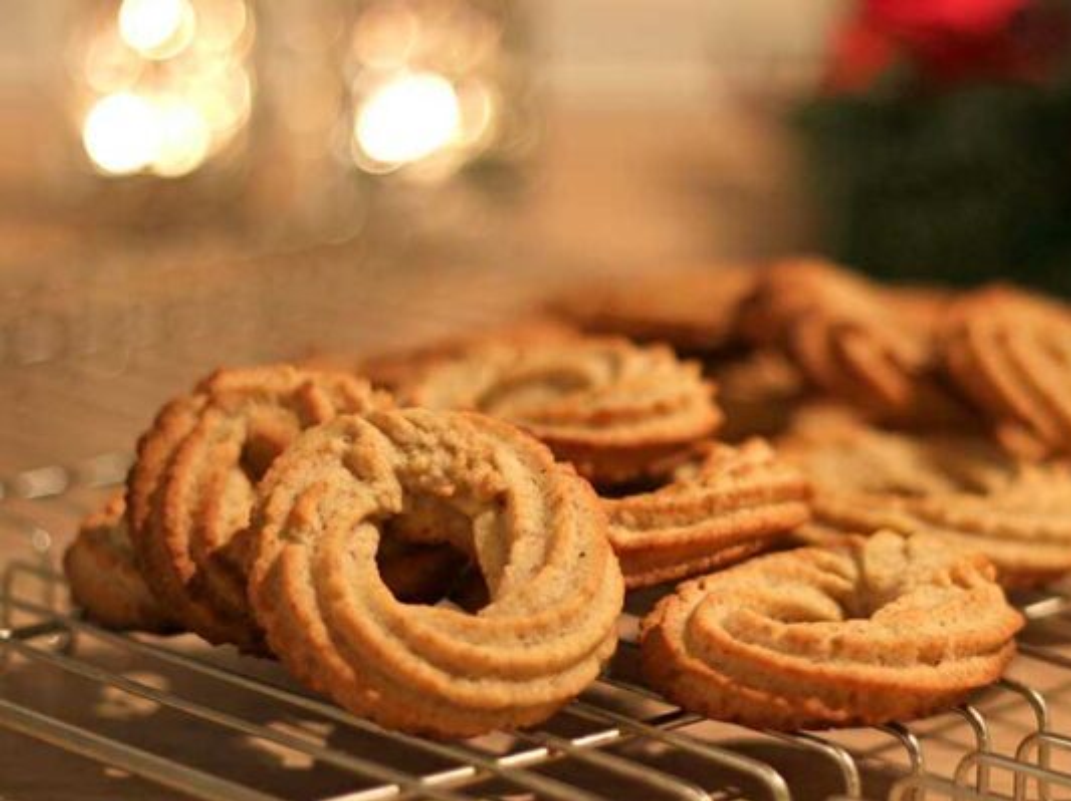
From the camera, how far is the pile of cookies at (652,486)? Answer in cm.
64.4
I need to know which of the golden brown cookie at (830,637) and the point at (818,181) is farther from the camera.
point at (818,181)
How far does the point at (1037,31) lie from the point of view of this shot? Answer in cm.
89.9
